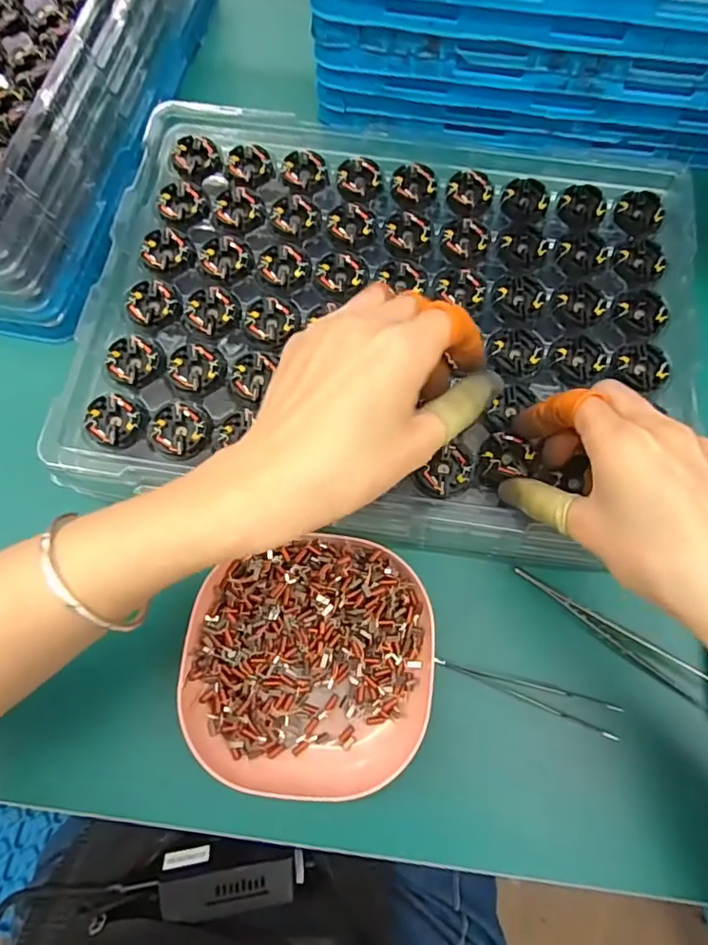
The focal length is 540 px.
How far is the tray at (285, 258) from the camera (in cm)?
34.5
